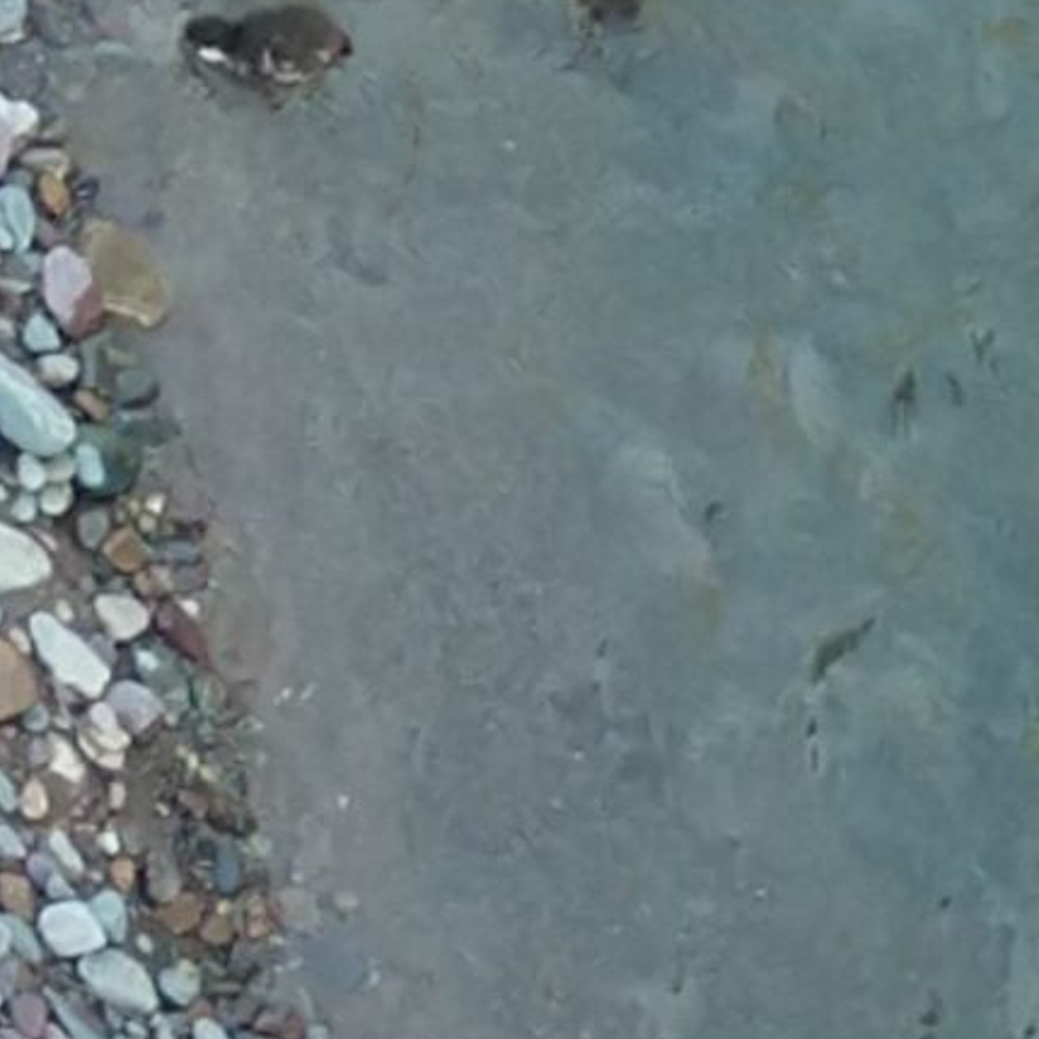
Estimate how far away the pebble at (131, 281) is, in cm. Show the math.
Opposite edges: (114, 223), (137, 327)
Actual span ≈ 22.6 cm
Apparent span = √((137 − 114)² + (327 − 223)²) = 107 px
Focal length ≈ 3210 px
Distance = focal length × actual span / apparent span = 3210 × 22.6 / 107 = 678.0 cm
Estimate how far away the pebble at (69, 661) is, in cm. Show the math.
Opposite edges: (28, 619), (103, 694)
Actual span ≈ 20.5 cm
Apparent span = √((103 − 28)² + (694 − 619)²) = 106 px
Distance = focal length × actual span / apparent span = 3210 × 20.5 / 106 = 620.8 cm
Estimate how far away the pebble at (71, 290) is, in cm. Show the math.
Opposite edges: (55, 246), (80, 335)
Actual span ≈ 19.3 cm
Apparent span = √((80 − 55)² + (335 − 246)²) = 92 px
Distance = focal length × actual span / apparent span = 3210 × 19.3 / 92 = 673.4 cm
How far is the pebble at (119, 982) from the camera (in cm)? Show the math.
Opposite edges: (82, 980), (153, 981)
Actual span ≈ 13.1 cm
Apparent span = √((153 − 82)² + (981 − 980)²) = 71 px
Distance = focal length × actual span / apparent span = 3210 × 13.1 / 71 = 592.3 cm
